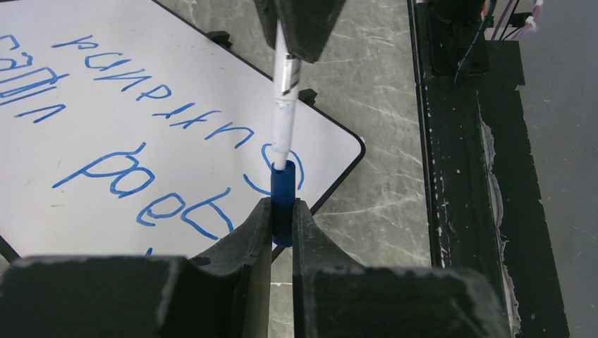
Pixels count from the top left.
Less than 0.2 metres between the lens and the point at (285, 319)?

no

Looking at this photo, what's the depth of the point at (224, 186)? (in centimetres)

The range from the camera to the point at (224, 186) is 26.1 centimetres.

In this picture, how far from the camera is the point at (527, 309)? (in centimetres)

The range from the camera to the point at (527, 309) is 31.2 centimetres.

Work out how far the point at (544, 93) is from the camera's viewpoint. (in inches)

The distance between the lens and the point at (544, 93) is 14.7 inches.

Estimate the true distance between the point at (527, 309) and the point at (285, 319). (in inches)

The 3D distance between the point at (527, 309) and the point at (285, 319) comes to 10.0 inches.

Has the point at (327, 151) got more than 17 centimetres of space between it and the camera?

yes

